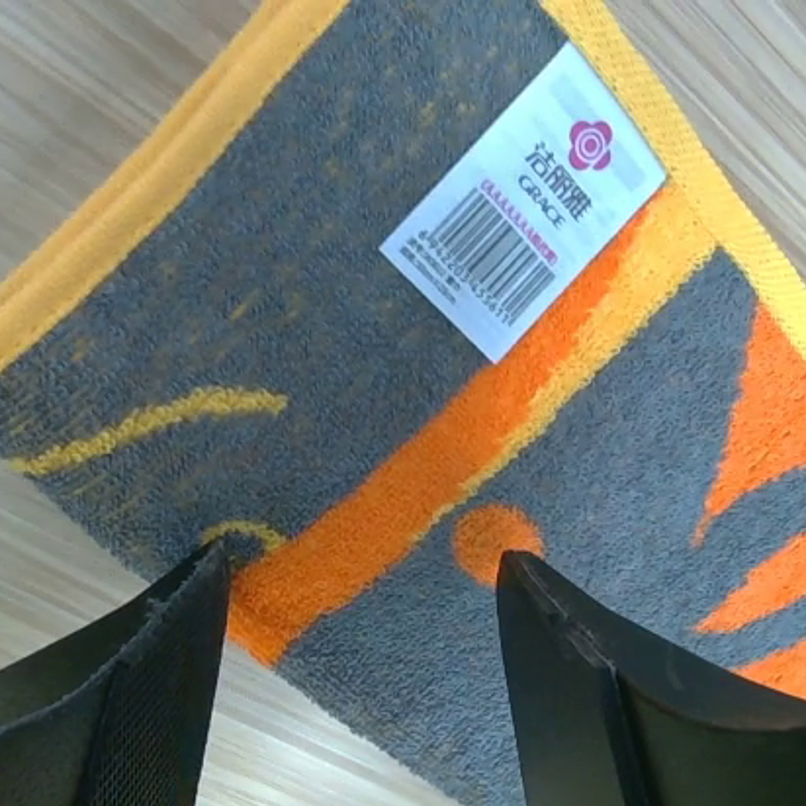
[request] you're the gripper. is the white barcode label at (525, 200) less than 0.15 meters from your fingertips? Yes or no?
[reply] Yes
